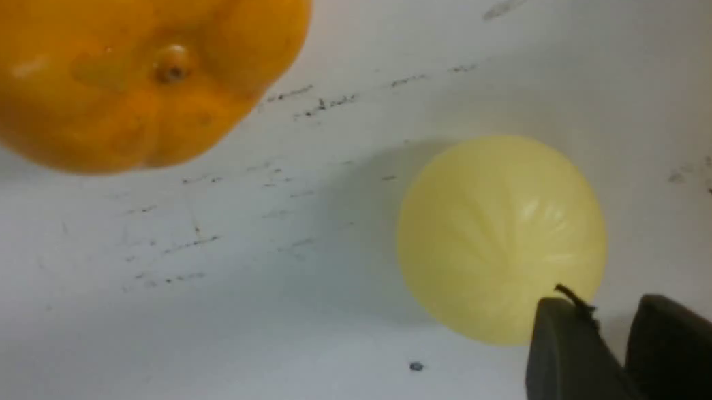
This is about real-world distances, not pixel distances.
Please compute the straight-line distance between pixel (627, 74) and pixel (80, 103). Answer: 5.5 inches
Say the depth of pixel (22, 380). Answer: 7.9 inches
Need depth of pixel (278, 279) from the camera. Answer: 7.4 inches
